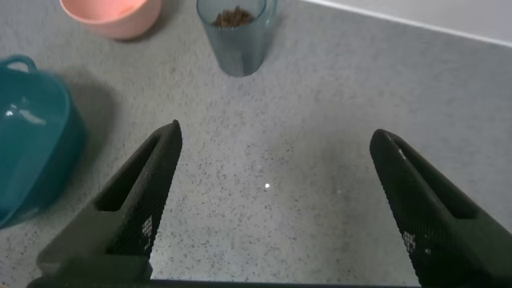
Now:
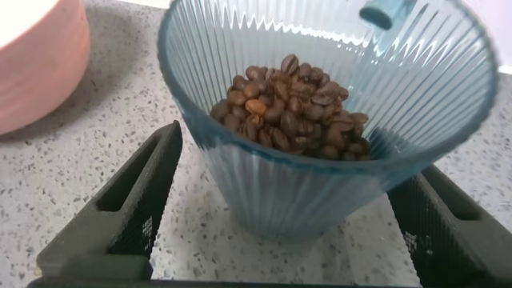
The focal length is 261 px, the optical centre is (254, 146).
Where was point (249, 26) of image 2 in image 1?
out of view
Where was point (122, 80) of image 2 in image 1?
[173, 15]
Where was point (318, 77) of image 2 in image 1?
[245, 13]
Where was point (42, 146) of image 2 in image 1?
[145, 44]
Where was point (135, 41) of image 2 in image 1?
out of view
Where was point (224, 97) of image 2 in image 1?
[215, 19]
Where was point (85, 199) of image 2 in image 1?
[165, 63]
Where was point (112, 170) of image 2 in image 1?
[173, 53]
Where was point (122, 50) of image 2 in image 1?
[171, 0]
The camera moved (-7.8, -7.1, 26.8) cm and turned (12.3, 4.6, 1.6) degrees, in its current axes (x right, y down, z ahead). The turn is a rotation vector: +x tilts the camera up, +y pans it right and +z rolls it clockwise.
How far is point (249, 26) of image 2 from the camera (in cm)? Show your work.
Same point in image 1: out of view, so can't triangulate
Depth ~ 12.3 cm
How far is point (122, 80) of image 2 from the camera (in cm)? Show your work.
Same point in image 1: (173, 15)
Lens distortion: small
Corrected for the turn = (173, 15) rotated by (-12.3, -4.6, -1.6) degrees = (154, 79)
Disparity in x = 154 - 122 = 32 px
Pixels from centre = 154 - 254 = -100 px
Depth = (focal length * move right - pixels from centre * move ahead) / disparity = (261 * (-7.8) - (-100) * 26.8) / 32 = (-2035.8 - (-2680)) / 32 = 644.2 / 32 = 20.1 cm
